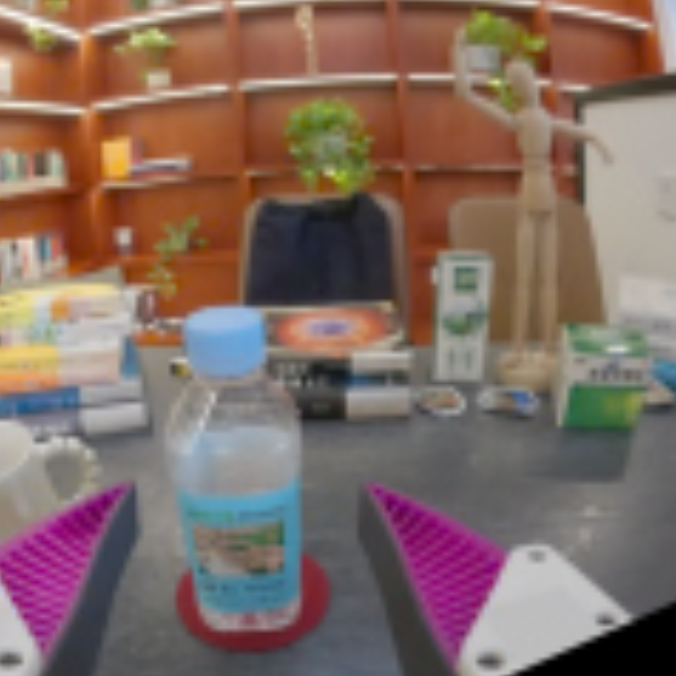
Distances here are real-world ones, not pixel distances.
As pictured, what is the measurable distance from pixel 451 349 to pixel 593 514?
239 mm

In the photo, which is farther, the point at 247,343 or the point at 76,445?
the point at 76,445

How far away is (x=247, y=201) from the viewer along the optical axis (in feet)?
7.75

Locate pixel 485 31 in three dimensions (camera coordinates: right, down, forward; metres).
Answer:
(0.747, -1.352, 1.881)

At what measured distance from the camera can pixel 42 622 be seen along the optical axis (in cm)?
7.0

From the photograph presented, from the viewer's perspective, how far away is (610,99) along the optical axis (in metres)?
1.02

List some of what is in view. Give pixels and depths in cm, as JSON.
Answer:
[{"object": "bottle", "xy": [241, 468], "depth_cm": 18.3}]

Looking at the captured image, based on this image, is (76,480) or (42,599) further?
(76,480)

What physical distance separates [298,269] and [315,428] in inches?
26.64

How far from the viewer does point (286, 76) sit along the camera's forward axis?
6.807 ft

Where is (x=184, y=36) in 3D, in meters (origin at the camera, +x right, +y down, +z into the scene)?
(-0.718, -1.517, 2.083)

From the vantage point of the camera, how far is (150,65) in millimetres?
2080

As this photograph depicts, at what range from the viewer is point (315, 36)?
6.862 ft

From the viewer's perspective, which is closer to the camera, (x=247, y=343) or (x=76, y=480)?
(x=247, y=343)

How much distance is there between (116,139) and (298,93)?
0.99 meters

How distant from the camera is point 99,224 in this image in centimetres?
232.6

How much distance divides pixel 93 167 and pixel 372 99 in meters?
1.45

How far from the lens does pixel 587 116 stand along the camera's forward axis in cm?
115.2
